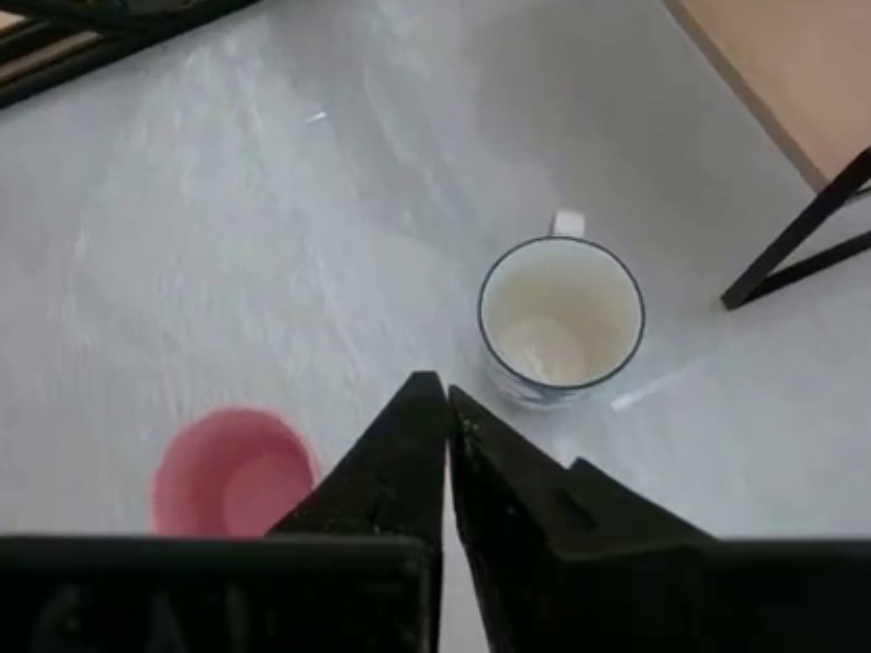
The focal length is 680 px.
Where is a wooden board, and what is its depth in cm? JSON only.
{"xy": [851, 3], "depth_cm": 34.9}
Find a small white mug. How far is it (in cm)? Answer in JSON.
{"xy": [562, 298], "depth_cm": 35.8}
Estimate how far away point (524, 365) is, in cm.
34.5
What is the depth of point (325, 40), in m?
0.576
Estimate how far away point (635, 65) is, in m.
0.528
